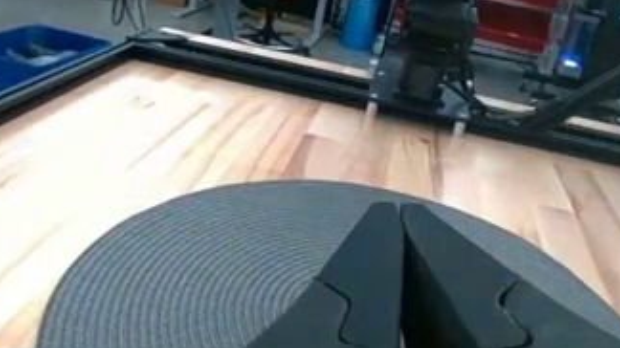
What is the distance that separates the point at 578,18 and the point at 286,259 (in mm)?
4194

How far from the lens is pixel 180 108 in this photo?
671mm

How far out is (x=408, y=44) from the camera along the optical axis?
73.4 centimetres

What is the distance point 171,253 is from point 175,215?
2.02 inches

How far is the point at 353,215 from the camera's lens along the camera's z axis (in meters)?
0.513

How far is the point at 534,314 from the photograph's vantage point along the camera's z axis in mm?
67

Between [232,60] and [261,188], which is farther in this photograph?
[232,60]

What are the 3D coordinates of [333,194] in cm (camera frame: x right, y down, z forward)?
(2.1, 1.7, 54.0)

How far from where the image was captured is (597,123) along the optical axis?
2.608ft

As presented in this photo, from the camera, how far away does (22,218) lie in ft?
1.430

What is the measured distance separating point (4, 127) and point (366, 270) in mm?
554

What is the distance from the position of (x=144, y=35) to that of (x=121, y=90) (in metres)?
0.179

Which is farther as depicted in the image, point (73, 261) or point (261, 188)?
point (261, 188)

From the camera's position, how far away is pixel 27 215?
44.0 centimetres

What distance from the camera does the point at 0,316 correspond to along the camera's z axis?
1.143 feet

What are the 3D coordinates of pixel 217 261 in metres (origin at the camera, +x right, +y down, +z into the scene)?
(-0.061, 0.057, 0.424)

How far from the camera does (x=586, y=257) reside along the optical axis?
0.512 metres

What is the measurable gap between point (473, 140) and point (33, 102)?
479 mm

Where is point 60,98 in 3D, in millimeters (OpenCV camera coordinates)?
(-253, -78, 638)

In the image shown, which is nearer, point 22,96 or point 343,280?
point 343,280

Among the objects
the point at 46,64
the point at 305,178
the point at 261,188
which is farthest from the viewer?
the point at 46,64

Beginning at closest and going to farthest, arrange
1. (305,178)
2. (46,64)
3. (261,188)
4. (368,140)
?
(261,188)
(305,178)
(368,140)
(46,64)

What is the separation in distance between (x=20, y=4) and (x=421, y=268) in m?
4.273
